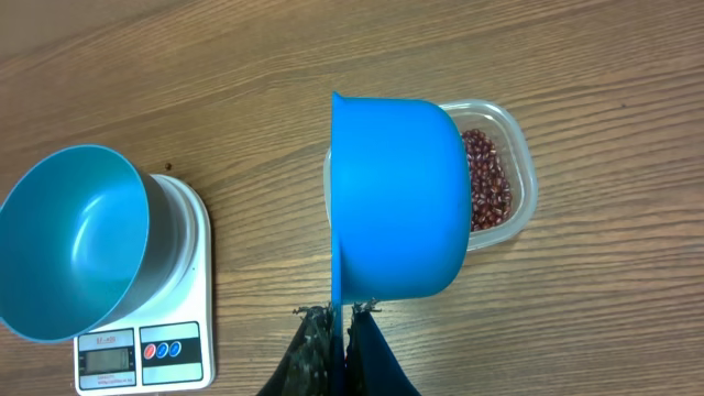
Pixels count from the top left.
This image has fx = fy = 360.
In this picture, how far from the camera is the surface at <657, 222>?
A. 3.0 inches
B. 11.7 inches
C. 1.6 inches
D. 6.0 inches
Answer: B
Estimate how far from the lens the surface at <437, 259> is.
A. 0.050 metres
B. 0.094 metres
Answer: B
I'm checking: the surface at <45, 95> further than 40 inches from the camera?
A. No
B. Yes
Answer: A
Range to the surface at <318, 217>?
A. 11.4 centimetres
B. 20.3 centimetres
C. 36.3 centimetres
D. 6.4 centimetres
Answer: C
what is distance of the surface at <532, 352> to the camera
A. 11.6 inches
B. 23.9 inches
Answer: A
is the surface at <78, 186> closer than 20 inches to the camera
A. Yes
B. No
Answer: A
